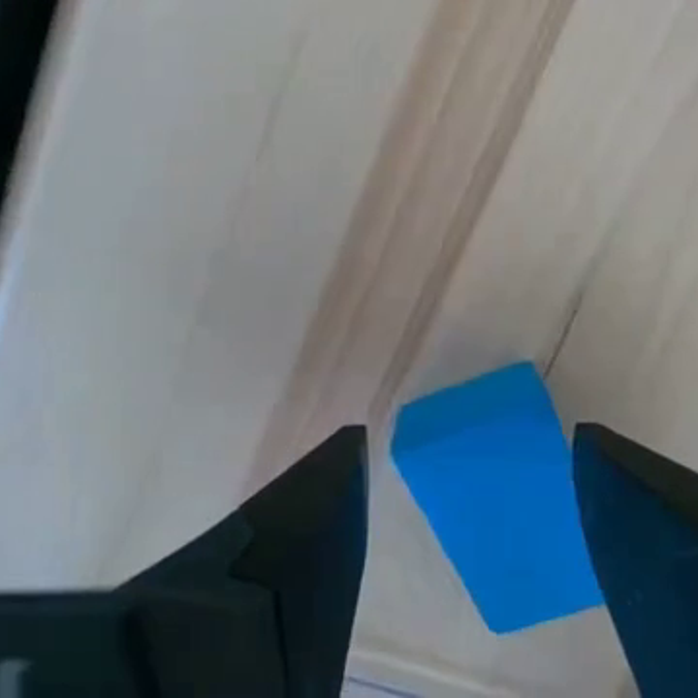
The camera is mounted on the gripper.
What lateral and vertical jog brings the TCP onto the line toward the blue block at (499, 493)?
right 6mm, down 8mm
Tell me the distance from the camera to the blue block at (499, 493).
A. 903mm B. 450mm C. 112mm D. 225mm
C
